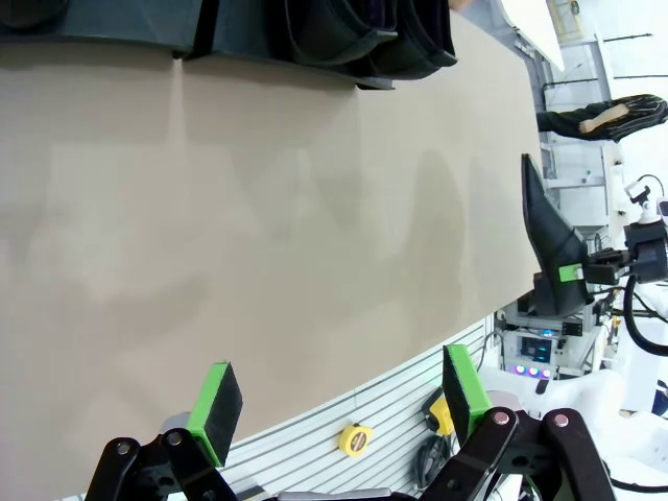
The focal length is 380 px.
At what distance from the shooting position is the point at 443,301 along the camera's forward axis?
1.893 ft

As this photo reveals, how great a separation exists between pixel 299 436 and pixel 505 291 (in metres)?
0.495

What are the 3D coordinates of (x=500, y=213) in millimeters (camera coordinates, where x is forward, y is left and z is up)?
(705, -331, 87)

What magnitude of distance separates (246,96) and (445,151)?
344 mm

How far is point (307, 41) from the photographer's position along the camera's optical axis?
0.262 meters

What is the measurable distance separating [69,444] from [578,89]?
15.533ft

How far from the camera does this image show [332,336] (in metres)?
0.430

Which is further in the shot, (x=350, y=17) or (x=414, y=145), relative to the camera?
(x=414, y=145)

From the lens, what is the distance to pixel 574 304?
1.706ft

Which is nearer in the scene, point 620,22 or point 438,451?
point 438,451

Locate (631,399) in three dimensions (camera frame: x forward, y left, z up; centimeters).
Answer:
(239.6, -258.0, -123.4)

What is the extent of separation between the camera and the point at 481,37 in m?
0.672

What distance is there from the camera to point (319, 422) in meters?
0.607

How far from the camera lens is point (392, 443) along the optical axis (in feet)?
2.409

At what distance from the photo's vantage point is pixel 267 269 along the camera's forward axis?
1.225 ft

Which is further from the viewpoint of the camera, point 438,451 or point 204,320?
point 438,451

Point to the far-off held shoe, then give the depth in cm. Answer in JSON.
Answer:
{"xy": [552, 256], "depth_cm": 51.6}

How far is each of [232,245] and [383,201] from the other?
21.4 centimetres
